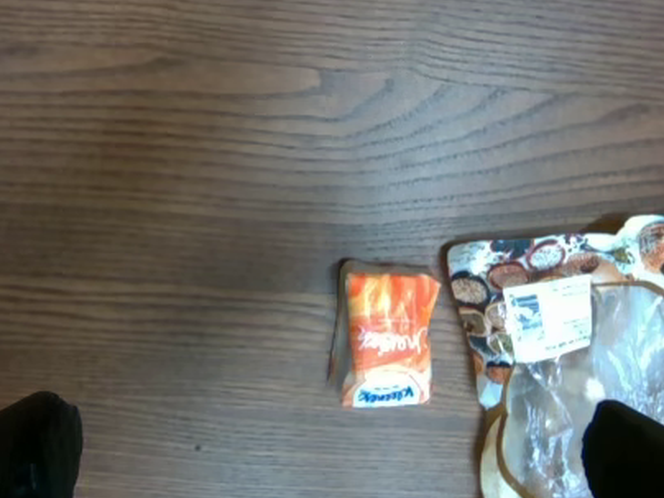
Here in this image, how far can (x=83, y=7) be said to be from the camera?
0.271 m

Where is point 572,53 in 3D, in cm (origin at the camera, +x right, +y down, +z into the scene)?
(13.4, -10.9, 29.4)

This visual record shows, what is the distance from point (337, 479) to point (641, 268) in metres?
0.213

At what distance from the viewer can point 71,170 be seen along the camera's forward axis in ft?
0.931

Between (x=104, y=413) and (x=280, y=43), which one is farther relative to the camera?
(x=104, y=413)

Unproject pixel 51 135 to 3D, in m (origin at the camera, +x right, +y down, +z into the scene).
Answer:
(-0.149, -0.060, 0.280)

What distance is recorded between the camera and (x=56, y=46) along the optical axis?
10.75 inches

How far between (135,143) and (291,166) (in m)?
0.085

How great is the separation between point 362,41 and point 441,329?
16.8cm

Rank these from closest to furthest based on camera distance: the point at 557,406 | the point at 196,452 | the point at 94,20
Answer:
the point at 94,20
the point at 557,406
the point at 196,452

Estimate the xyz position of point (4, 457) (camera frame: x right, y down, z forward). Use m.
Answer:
(-0.048, 0.030, 0.078)

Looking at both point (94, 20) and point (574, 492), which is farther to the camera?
point (574, 492)

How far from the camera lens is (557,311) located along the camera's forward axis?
0.944 feet

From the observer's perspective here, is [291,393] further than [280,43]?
Yes

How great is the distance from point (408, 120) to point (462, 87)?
35 mm

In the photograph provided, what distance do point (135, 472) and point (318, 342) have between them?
0.133 metres

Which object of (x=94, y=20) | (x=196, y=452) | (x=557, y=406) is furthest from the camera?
(x=196, y=452)

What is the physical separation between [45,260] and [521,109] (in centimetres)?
27.7

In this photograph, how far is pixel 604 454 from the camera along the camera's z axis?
0.300 ft

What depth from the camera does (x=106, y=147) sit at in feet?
0.929

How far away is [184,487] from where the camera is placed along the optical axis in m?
0.319

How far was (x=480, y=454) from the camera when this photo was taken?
330 millimetres

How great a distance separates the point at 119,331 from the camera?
300 mm
